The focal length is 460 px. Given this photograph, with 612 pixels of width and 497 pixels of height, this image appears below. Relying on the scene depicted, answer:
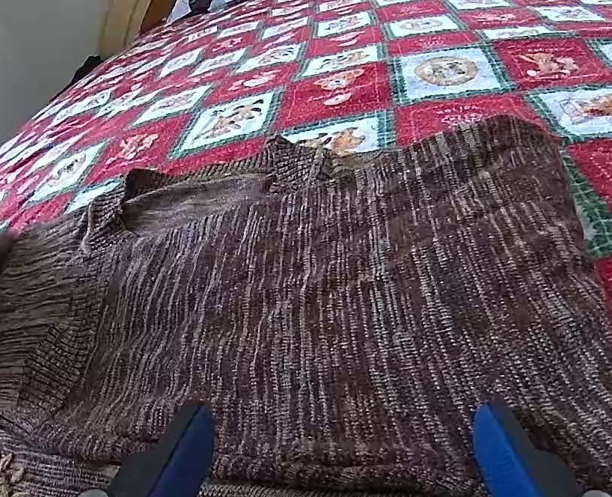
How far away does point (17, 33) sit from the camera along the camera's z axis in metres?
1.638

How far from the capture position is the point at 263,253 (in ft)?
0.657

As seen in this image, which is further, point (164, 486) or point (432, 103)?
point (432, 103)

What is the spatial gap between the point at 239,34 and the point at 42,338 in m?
0.655

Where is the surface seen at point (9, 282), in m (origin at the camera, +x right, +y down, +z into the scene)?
(-0.217, 0.020, 0.285)

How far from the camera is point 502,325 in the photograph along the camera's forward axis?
126mm

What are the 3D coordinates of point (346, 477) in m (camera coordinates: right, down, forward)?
(0.010, 0.059, 0.109)

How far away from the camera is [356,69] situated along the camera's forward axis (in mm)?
378

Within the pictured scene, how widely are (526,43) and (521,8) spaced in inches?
6.89

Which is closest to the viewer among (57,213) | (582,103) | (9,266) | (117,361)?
(117,361)

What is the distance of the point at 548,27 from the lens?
0.403 m

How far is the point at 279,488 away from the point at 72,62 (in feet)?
6.957

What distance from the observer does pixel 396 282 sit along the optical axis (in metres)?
0.159

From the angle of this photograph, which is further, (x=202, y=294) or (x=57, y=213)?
(x=57, y=213)

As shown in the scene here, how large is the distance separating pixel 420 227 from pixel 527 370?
77mm

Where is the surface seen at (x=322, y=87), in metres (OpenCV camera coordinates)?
(0.013, -0.136, 0.373)

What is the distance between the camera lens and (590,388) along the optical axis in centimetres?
9.7

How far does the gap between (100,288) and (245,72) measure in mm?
348

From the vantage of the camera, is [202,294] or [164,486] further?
[202,294]

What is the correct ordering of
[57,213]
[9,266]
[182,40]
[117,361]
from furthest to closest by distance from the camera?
[182,40] > [57,213] > [9,266] > [117,361]

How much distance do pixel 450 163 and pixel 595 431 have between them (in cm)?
13.5

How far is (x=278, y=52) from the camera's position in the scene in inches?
20.89

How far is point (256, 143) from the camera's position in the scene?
13.08 inches
